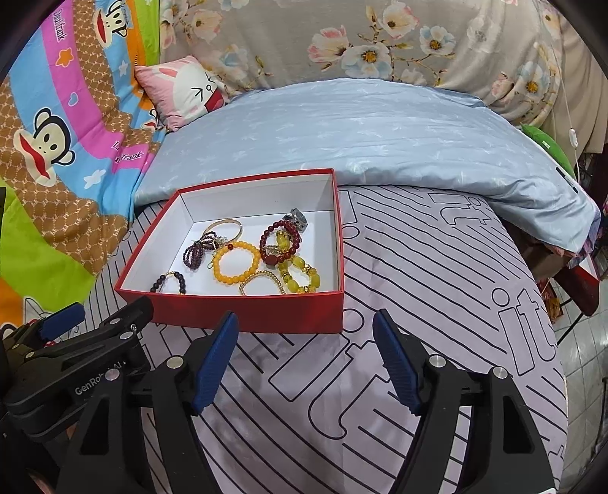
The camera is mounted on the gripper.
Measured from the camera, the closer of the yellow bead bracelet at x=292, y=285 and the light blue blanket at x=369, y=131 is the yellow bead bracelet.
